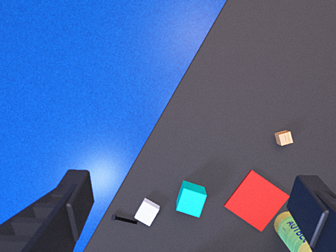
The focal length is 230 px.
What depth would a depth sensor at the camera report for the bottle at (290, 233)? -> 32.3 cm.
Checking: how far is the tile at (256, 200) from my camera right now? -> 36.4 cm.
Give me the depth of the cube at (283, 138). -> 33.9 cm.
What's the distance from my viewpoint to the spot at (273, 236)? -> 37.4 cm.
Which of the two, the bolt at (122, 219) or the spot at (166, 41), is further from the camera? -> The spot at (166, 41).
How far does the tile at (256, 200) sit from the bolt at (122, 219)? -> 21.6 cm.
